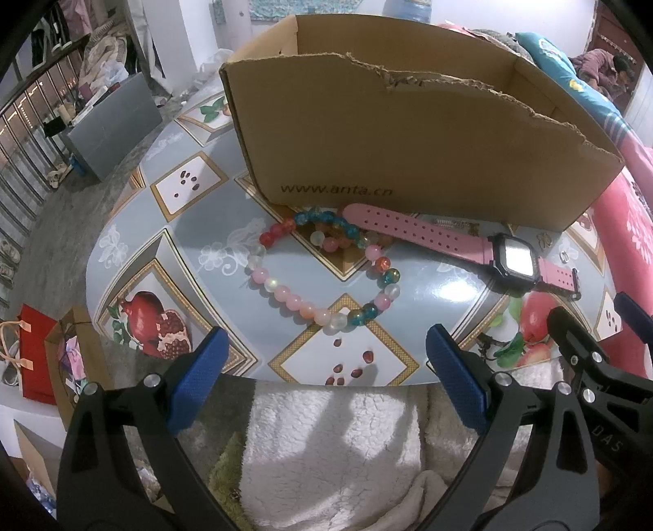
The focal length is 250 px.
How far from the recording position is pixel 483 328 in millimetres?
143

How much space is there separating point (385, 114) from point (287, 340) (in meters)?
0.139

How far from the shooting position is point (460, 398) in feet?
0.236

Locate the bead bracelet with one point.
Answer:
(323, 266)

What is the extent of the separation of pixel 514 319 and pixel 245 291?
7.56 inches

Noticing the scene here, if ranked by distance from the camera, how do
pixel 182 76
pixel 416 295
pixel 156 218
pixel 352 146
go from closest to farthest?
pixel 352 146, pixel 416 295, pixel 156 218, pixel 182 76

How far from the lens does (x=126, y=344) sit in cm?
15.5

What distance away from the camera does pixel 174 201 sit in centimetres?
19.4

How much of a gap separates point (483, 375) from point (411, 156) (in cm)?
11.9

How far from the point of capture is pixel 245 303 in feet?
0.508

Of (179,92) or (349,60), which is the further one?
(179,92)

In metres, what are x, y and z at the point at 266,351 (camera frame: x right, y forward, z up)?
(-0.039, 0.147, -0.057)

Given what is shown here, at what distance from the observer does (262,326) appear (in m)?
0.150

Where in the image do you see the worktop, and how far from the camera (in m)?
(212, 241), 0.174 m

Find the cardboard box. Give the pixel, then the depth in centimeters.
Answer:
[408,135], 11.8 centimeters

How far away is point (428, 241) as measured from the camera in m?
0.160

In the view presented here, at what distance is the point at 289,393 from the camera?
156 mm

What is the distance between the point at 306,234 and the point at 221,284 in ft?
0.226

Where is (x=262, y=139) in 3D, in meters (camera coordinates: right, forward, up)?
(-0.038, 0.128, 0.069)

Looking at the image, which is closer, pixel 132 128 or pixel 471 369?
pixel 471 369
